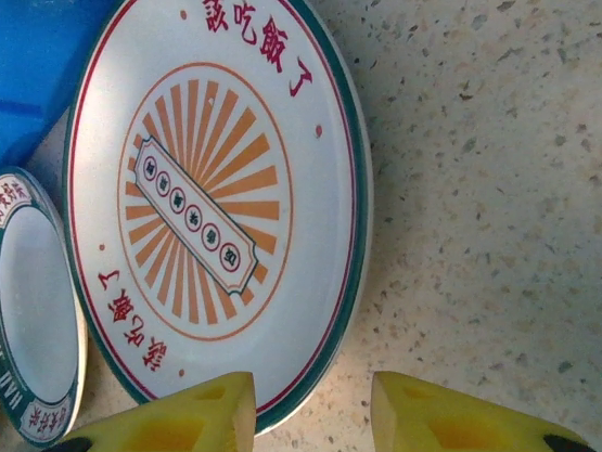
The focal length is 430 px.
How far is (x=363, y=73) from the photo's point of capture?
0.128 m

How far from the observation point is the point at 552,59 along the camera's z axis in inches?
3.83

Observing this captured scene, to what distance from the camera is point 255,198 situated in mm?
152

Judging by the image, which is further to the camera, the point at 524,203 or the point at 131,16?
the point at 131,16

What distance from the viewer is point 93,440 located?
0.063 meters

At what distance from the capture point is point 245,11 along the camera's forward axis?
14.1 cm

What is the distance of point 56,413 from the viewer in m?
0.264

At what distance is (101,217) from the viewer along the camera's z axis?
21.6 cm

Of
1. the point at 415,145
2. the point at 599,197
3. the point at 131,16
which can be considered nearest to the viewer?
the point at 599,197

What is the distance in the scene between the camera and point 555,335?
0.099m

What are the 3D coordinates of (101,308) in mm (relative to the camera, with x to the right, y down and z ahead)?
(-99, 41, 210)

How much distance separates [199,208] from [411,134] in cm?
9.1

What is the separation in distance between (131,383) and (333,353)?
11.7cm

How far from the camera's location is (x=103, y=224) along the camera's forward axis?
0.215m

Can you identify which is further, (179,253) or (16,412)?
(16,412)

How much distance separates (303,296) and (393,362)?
34mm

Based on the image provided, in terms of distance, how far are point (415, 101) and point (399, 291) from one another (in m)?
0.054

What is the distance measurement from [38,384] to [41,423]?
0.029 m

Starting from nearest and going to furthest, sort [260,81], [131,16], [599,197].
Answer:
1. [599,197]
2. [260,81]
3. [131,16]

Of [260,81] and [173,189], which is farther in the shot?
[173,189]

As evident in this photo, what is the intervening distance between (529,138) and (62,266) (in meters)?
0.256

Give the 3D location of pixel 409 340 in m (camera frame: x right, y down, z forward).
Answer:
(0.032, 0.034, 0.123)

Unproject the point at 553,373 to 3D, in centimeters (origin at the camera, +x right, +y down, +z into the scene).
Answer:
(6.1, 3.6, 10.0)
